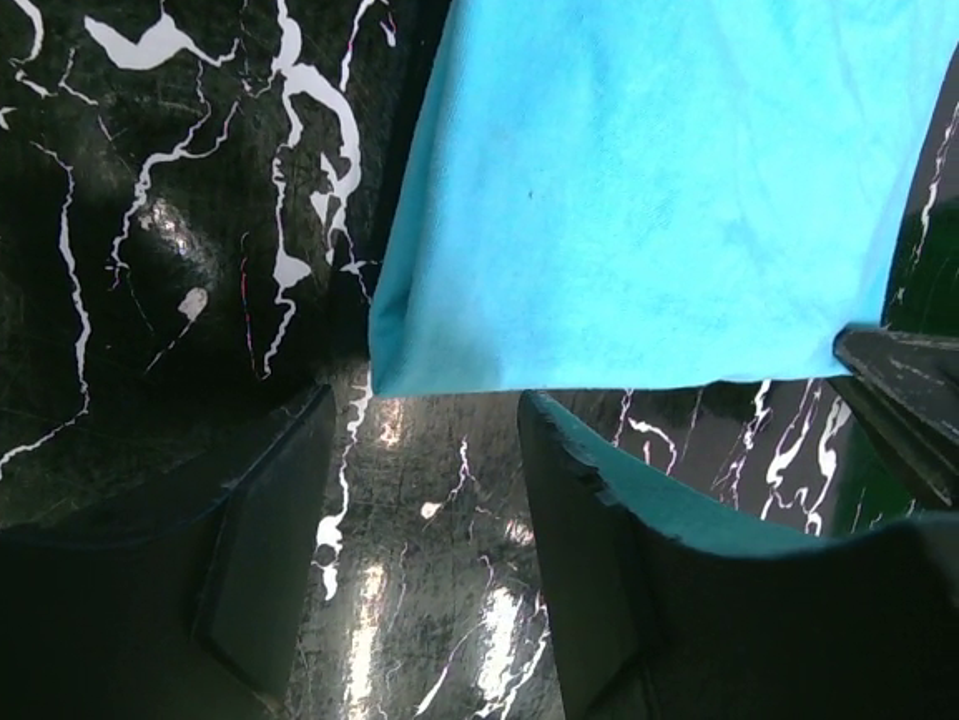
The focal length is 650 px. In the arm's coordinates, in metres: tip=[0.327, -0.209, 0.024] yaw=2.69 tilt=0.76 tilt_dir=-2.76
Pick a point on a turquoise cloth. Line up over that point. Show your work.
Turquoise cloth: at (672, 125)
Spot straight below the gripper: (417, 408)
Error right in the image ≈ 0.066 m
Error up in the image ≈ 0.063 m
Image right, in the arm's axes = (cos(yaw), sin(yaw)) = (cos(2.69), sin(2.69)) = (-0.900, 0.436)
Image up, in the arm's axes = (-sin(yaw), cos(yaw)) = (-0.436, -0.900)
Move = error right × image right + error up × image up = 0.066 × (-0.900, 0.436) + 0.063 × (-0.436, -0.900) = (-0.087, -0.028) m
Target = tip + move = (0.327, -0.209) + (-0.087, -0.028) = (0.240, -0.237) m
Distance to move = √((-0.087)² + (-0.028)²) = 0.091 m
Lined up already (within 0.02 m)? 0.091 ≥ 0.02, so no
